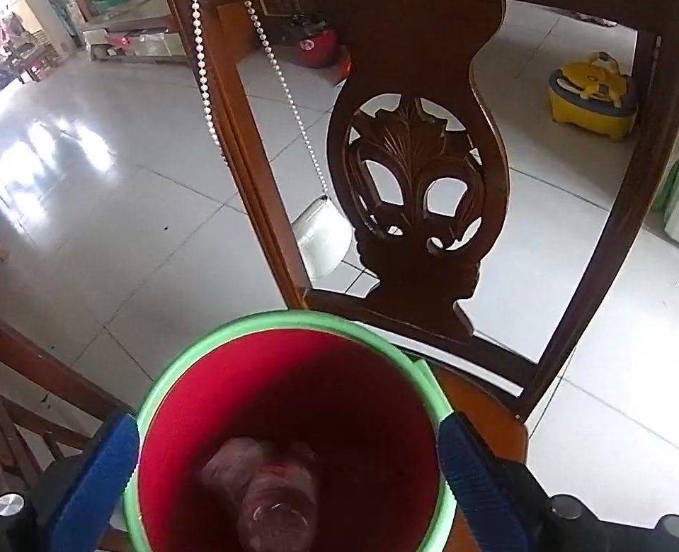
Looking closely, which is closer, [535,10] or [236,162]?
[236,162]

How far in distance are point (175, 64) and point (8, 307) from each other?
1.85 m

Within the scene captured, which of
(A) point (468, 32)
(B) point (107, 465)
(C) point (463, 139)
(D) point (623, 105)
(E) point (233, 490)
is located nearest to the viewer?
(B) point (107, 465)

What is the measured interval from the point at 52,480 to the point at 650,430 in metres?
1.12

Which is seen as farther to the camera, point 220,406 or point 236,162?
point 236,162

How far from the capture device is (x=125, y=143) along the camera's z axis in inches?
77.36

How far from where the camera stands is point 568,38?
181.8 cm

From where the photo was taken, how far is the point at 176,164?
1.72 meters

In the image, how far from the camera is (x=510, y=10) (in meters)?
2.07

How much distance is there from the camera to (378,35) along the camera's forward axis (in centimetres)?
28.7

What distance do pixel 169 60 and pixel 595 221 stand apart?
256.6 cm

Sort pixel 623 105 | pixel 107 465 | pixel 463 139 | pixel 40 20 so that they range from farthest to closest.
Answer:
1. pixel 40 20
2. pixel 623 105
3. pixel 463 139
4. pixel 107 465

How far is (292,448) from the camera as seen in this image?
1.446 feet

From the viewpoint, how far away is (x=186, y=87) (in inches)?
85.73

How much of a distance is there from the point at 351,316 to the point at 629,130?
4.601 feet

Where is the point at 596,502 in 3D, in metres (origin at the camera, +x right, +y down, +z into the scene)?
(0.577, 0.470, 0.731)

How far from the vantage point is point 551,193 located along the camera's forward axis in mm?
1248

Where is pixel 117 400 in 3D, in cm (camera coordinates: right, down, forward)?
(-58.7, 32.9, 102.1)

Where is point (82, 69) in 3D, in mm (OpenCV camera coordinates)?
(-2225, -1908, 3087)

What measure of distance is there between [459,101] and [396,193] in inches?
5.11

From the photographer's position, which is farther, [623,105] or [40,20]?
[40,20]

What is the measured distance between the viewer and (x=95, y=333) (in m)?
1.25

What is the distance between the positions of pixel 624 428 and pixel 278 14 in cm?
235.5
